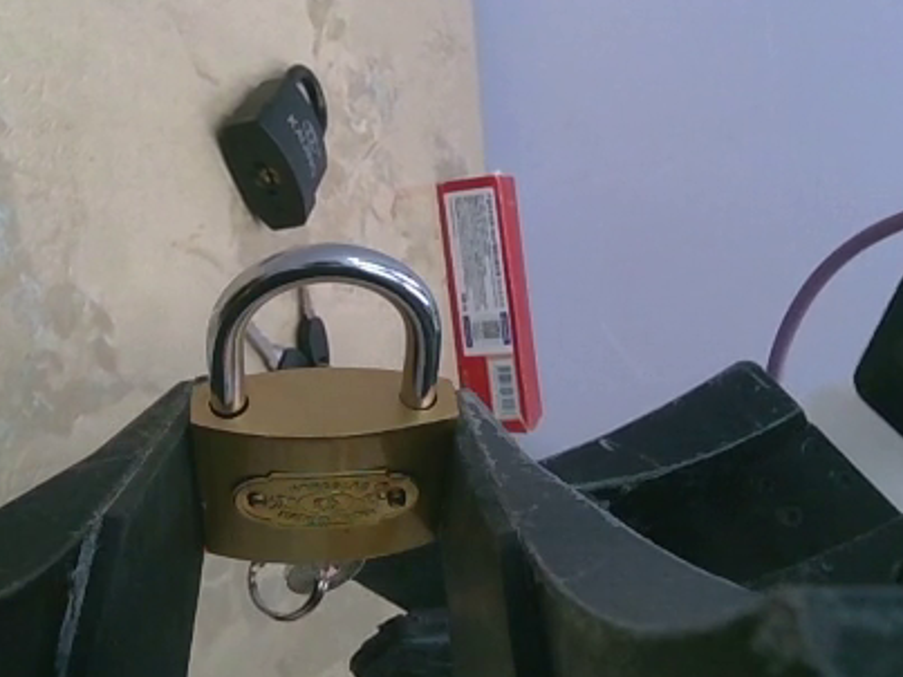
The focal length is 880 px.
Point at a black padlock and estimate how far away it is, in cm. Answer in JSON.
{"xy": [272, 140], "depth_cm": 37.7}
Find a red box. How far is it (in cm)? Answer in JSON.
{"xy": [485, 267], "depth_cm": 63.4}
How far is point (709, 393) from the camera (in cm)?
21.9
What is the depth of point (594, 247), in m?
0.77
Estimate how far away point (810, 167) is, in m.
0.70
